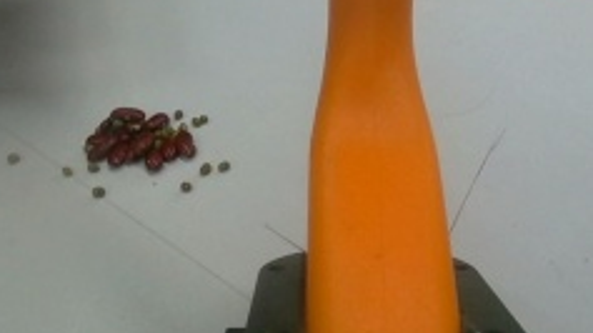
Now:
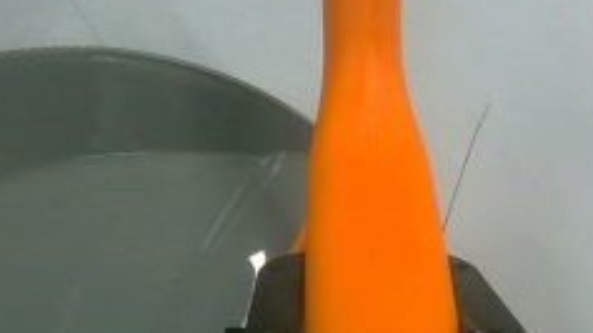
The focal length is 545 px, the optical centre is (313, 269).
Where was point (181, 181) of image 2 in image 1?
out of view
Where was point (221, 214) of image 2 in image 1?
out of view
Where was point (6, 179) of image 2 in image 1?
out of view
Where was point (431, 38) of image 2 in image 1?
out of view
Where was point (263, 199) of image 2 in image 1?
out of view
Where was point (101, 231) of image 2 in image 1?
out of view
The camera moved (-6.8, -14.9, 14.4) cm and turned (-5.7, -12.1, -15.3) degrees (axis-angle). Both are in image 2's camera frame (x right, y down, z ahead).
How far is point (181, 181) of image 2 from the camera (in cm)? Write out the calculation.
In image 1: out of view, so can't triangulate
Estimated depth: about 17.9 cm
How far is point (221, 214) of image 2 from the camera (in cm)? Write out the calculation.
In image 1: out of view, so can't triangulate
Estimated depth: about 17.2 cm
